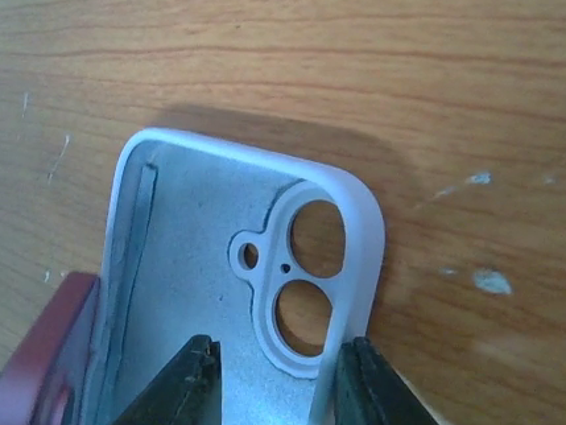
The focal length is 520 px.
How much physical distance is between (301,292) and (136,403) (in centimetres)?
5.3

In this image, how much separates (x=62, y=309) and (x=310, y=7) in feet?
0.303

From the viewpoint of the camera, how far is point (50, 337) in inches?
4.64

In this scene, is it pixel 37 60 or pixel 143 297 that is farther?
pixel 37 60

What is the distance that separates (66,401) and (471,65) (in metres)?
0.115

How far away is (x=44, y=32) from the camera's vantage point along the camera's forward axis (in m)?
0.174

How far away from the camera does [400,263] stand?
0.333ft

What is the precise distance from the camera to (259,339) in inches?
4.65

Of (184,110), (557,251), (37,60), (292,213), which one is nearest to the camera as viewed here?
(557,251)

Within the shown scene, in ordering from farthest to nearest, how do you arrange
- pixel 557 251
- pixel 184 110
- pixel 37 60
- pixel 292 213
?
pixel 37 60 → pixel 184 110 → pixel 292 213 → pixel 557 251

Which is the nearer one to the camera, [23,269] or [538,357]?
[538,357]

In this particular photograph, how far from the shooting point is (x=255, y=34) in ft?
0.392

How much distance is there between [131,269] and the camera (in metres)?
0.144

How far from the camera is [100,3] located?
154mm

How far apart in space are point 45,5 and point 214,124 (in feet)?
0.307

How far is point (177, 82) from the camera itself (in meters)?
0.136

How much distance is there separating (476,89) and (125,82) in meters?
0.101

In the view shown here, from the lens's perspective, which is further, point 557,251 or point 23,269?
point 23,269

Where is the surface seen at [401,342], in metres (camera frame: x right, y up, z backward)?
(0.023, -0.025, -0.102)

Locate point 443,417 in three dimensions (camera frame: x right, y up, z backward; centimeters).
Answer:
(3.0, -3.8, -9.8)

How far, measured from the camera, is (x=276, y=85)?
11.7cm

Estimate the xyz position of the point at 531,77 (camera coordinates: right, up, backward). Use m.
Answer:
(0.042, 0.023, -0.085)

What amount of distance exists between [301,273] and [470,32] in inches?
2.30
